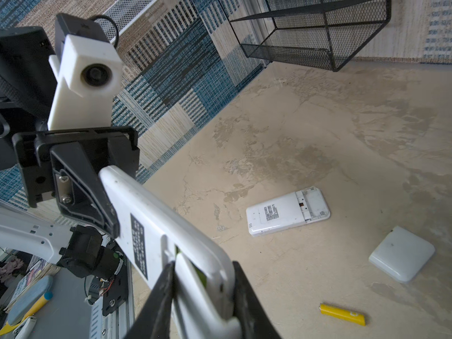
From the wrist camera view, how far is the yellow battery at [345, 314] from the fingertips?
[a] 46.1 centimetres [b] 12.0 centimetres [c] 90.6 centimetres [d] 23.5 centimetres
d
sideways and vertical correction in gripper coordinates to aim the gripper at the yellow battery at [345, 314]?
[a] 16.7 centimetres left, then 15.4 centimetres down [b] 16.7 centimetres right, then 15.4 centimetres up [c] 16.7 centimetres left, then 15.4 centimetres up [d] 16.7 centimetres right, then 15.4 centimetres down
d
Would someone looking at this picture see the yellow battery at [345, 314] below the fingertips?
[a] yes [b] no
a
